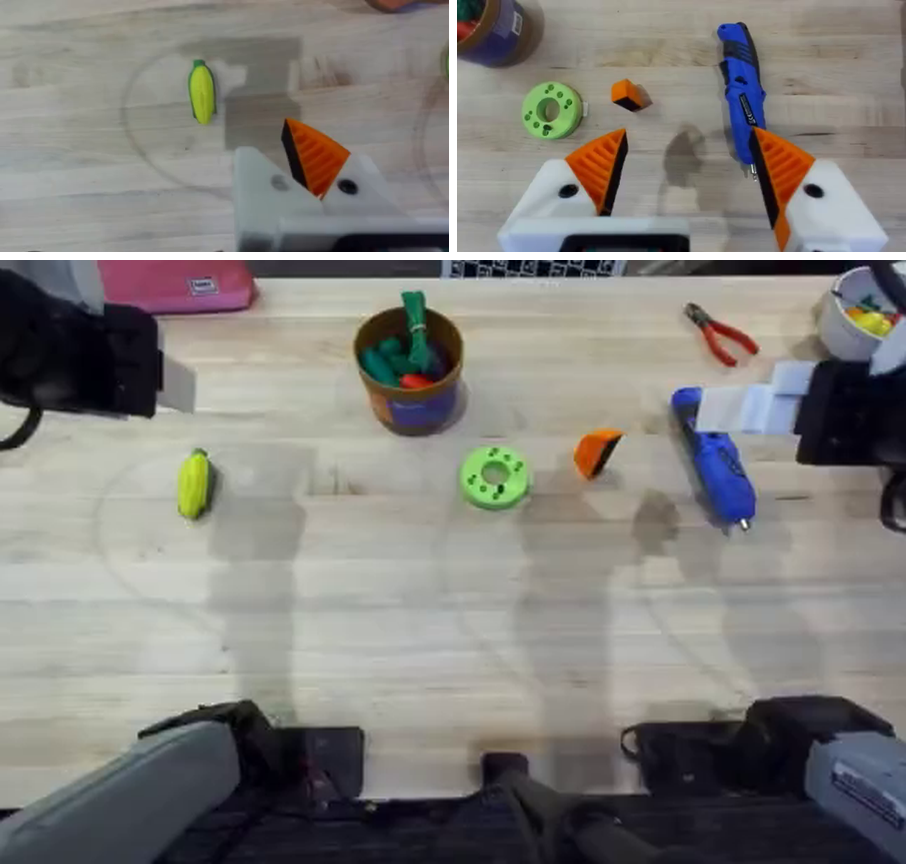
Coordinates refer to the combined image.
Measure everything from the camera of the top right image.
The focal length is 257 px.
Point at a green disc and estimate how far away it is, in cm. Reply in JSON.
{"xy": [551, 110], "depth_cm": 40.5}
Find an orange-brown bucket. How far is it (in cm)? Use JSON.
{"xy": [492, 28], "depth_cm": 34.2}
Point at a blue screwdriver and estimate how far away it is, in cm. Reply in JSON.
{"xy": [742, 98], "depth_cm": 34.7}
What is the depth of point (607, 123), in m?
0.400
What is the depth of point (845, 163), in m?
0.371
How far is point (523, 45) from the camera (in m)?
0.406
